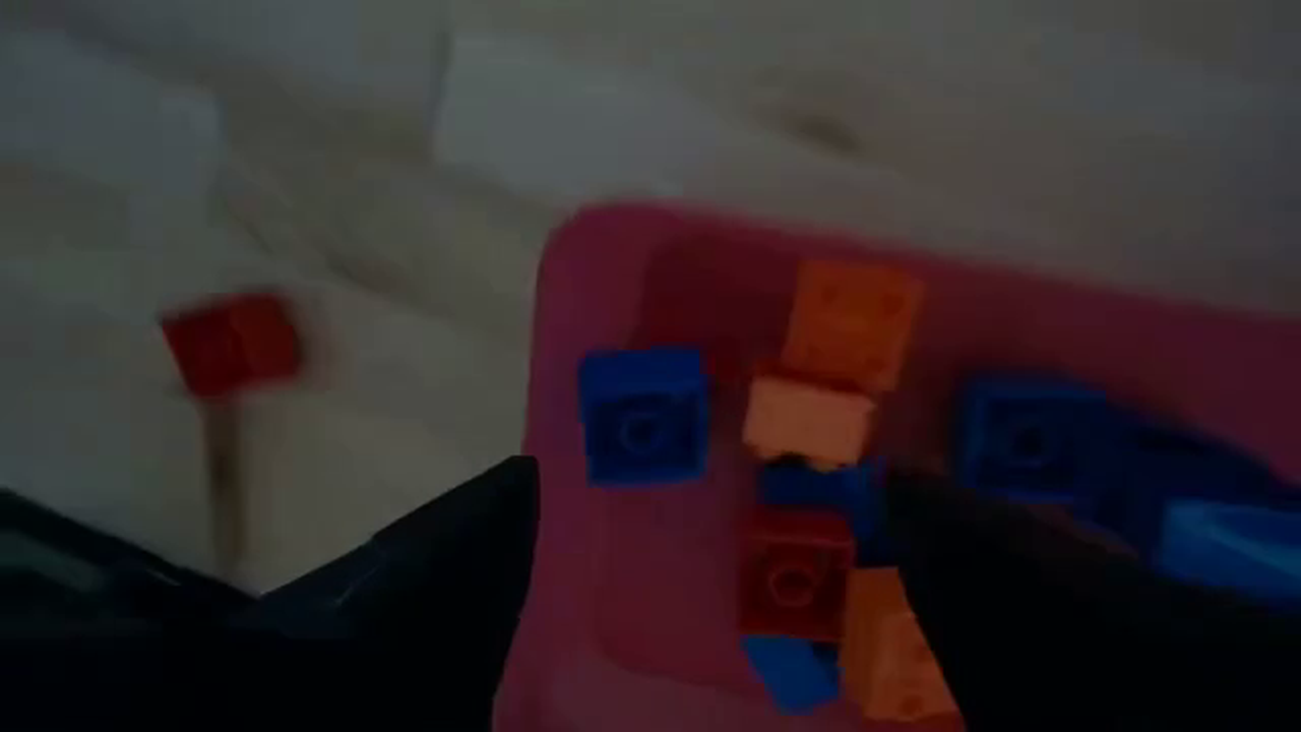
Which side of the frame, right or left, would you cut away to lose the small blue square plastic brick at (643,397) while keeping the small red square plastic brick at (232,338)?
Answer:
right
After mirroring the image horizontally, which of the two has the smaller x coordinate, the small blue square plastic brick at (643,397) or the small red square plastic brick at (232,338)?
Answer:
the small blue square plastic brick
